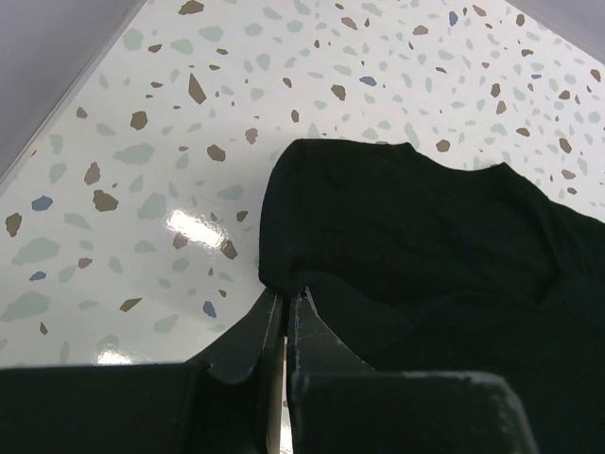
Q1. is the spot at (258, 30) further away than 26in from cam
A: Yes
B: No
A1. B

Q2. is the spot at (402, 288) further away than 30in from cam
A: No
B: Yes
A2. A

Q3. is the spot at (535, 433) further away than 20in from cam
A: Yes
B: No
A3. B

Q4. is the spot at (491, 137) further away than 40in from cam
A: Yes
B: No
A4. B

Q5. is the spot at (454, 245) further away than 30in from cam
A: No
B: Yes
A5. A

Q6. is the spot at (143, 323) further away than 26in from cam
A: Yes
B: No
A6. B

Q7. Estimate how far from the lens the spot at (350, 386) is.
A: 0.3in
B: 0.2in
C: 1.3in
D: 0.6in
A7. C

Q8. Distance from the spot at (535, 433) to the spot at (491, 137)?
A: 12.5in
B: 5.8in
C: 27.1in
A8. A

